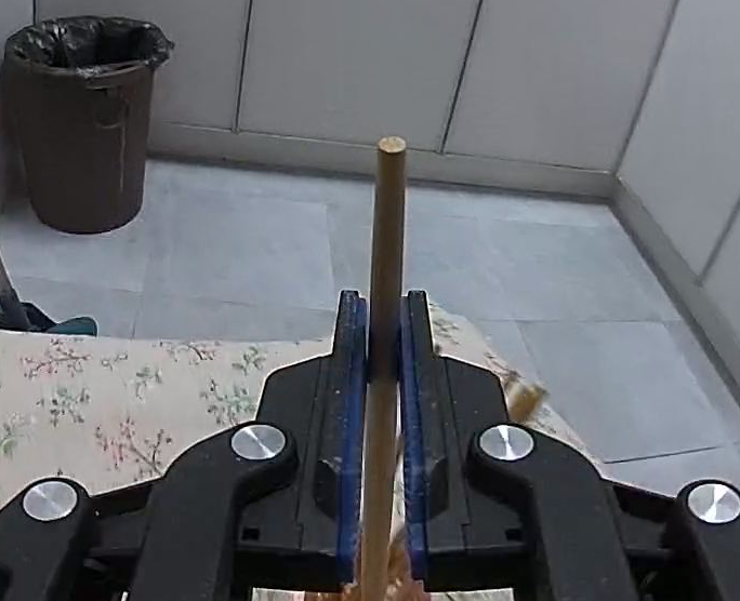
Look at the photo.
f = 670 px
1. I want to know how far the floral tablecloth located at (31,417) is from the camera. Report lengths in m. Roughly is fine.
0.46 m.
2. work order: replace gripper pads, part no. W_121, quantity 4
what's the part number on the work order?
W_121
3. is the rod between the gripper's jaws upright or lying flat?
upright
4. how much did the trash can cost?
can't tell the price from a photo.
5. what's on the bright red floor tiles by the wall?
the floor tiles are actually grey, not bright red.
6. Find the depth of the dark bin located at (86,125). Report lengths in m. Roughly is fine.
0.90 m.
